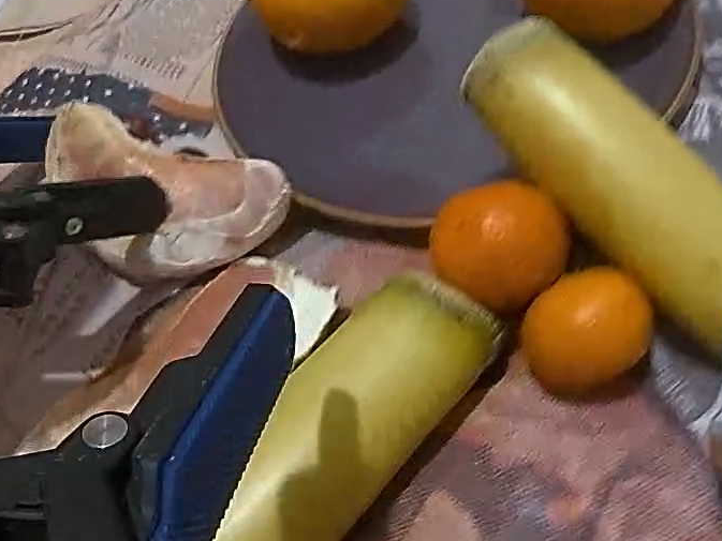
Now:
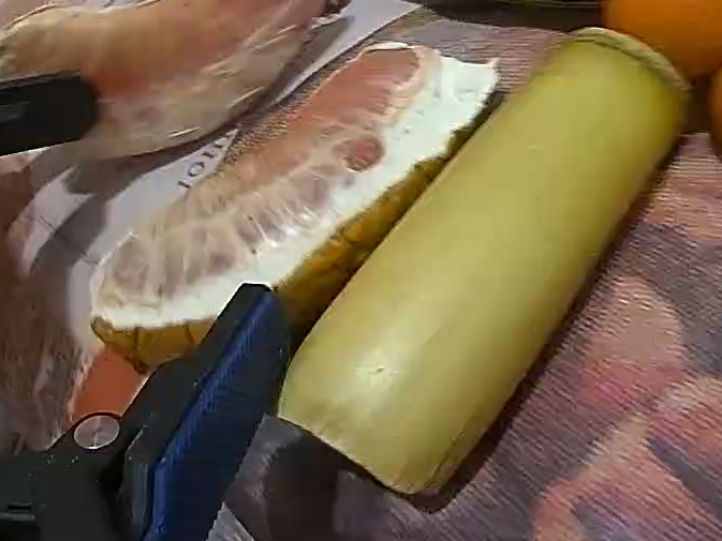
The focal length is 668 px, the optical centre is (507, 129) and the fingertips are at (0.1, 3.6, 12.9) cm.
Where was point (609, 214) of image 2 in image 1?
[415, 440]
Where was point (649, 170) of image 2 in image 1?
[455, 401]
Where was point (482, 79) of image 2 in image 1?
[321, 308]
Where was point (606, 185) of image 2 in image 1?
[408, 421]
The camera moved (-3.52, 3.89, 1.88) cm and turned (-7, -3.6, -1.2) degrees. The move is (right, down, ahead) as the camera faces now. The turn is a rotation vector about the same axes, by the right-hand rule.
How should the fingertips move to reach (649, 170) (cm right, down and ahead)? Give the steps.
Same point in image 1: (455, 401)
Lens distortion: significant, but it mostly cancels in the depth
Corrected for the turn = (455, 401) rotated by (7, 3.6, 1.2) degrees = (494, 309)
Disparity in x = 494 - 649 = -155 px
Pixels from centre = 494 - 507 = -13 px
Depth = (focal length * move right - pixels from centre * move ahead) / disparity = (668 * (-3.52) - (-13) * 1.88) / (-155) = (-2351.36 - (-24.44)) / (-155) = -2326.92 / (-155) = 15.0 cm
Right of the camera = (x - centre x) * depth / focal length = (649 - 507) * 15.0 / 668 = 3.2 cm
Down from the camera = (y - centre y) * depth / focal length = (170 - 129) * 15.0 / 668 = 0.9 cm
From the fingertips = (right, down, depth) - fingertips = (3.2, 0.9, 15.0) - (0.1, 3.6, 12.9) = (3.1, -2.7, 2.1) cm
If I closed now, would that point be between the fingertips? no
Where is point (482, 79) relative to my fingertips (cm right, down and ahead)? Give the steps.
Same point in image 1: (321, 308)
Lens distortion: small
Corrected for the turn = (321, 308) rotated by (7, 3.6, 1.2) degrees = (367, 218)
Disparity in y = 218 - 79 = 139 px
Pixels from centre = 218 - 129 = 89 px
Depth = (focal length * move down - pixels from centre * move ahead) / disparity = (668 * 3.89 - 89 * 1.88) / 139 = (2598.52 - 167.32) / 139 = 2431.2 / 139 = 17.5 cm
Right of the camera = (x - centre x) * depth / focal length = (482 - 507) * 17.5 / 668 = -0.7 cm
Down from the camera = (y - centre y) * depth / focal length = (79 - 129) * 17.5 / 668 = -1.3 cm
From the fingertips = (right, down, depth) - fingertips = (-0.7, -1.3, 17.5) - (0.1, 3.6, 12.9) = (-0.8, -4.9, 4.6) cm
If I closed now, would that point be between the fingertips? no
